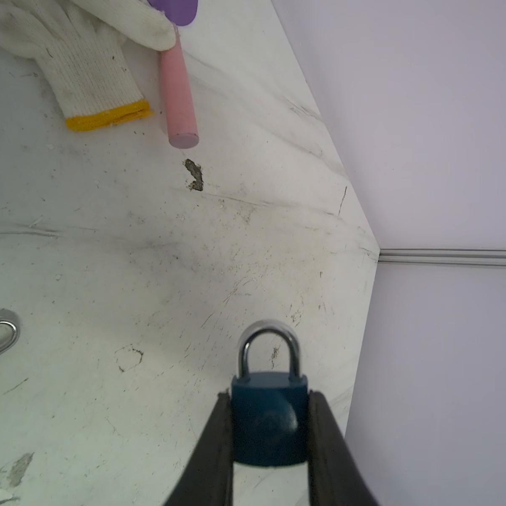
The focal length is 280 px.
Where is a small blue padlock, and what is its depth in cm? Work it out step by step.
Location: (269, 396)
Opposite edges: (231, 393), (307, 393)
Apparent span = 307 - 231 = 76 px
Physical span ≈ 2.4 cm
Distance from the camera = focal length * physical span / apparent span = 280 * 2.4 / 76 = 8.8 cm
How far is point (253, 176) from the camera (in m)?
0.37
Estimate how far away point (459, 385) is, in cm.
61.4
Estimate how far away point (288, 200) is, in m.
0.43
